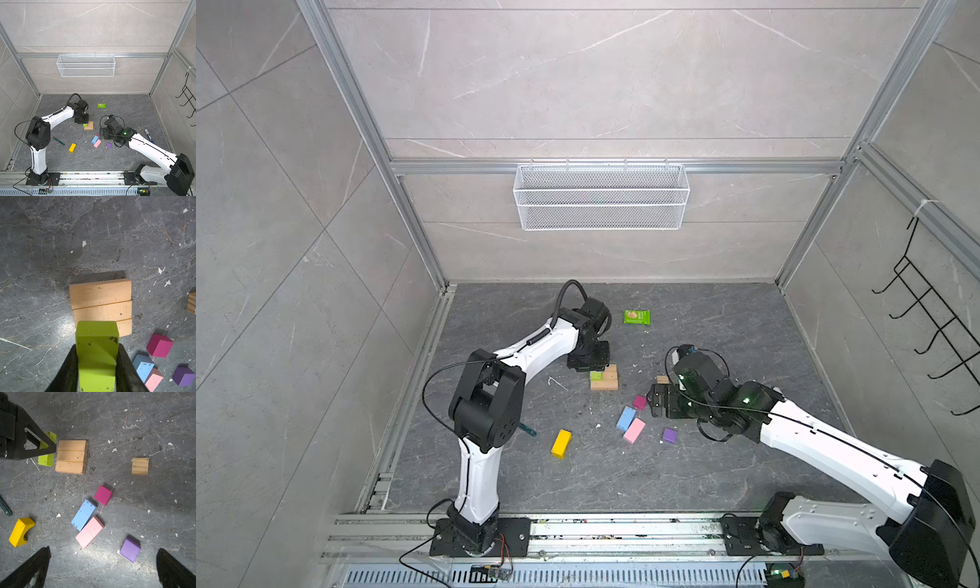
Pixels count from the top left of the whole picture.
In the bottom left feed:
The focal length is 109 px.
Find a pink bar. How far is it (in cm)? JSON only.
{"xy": [89, 532], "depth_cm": 22.6}
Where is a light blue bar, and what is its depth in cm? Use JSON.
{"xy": [83, 514], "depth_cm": 23.4}
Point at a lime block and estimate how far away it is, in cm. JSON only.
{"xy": [47, 459], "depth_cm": 21.3}
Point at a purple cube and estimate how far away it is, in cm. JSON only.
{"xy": [130, 549], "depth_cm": 20.1}
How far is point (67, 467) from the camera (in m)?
0.261
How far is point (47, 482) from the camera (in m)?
0.290
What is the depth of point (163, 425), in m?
0.223
